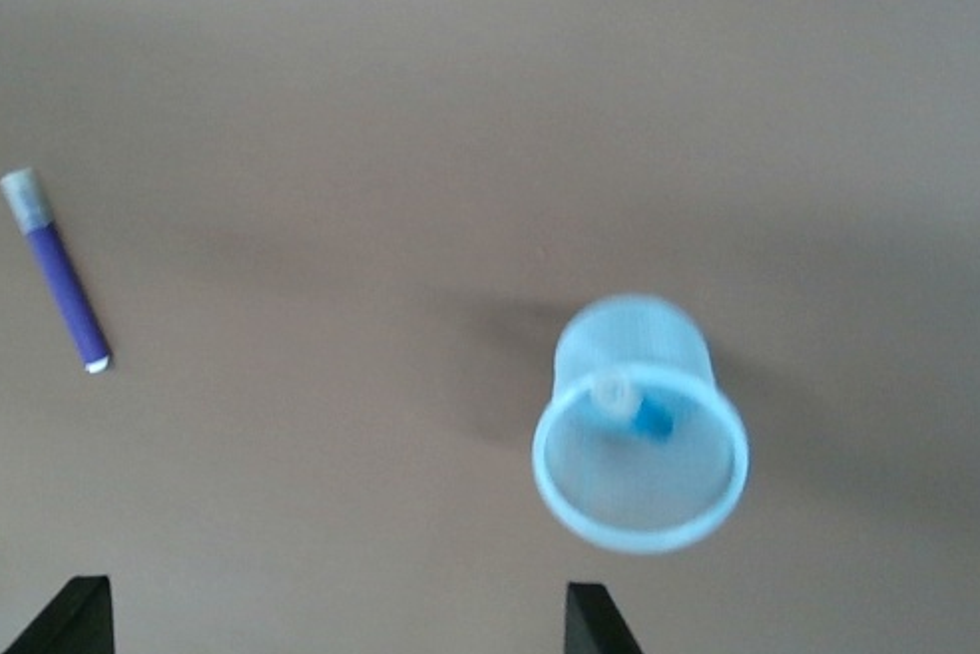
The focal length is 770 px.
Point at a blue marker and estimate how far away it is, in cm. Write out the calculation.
Location: (22, 192)
Endpoints: (13, 171), (102, 370)
Size in pixels = sqrt((102 - 13)^2 + (370 - 171)^2) = 218 px
True size ≈ 13.4 cm
Depth = focal length * true size / size in pixels = 770 * 13.4 / 218 = 47.3 cm
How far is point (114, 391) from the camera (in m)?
0.513
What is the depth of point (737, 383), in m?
0.405
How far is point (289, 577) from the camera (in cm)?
53.3
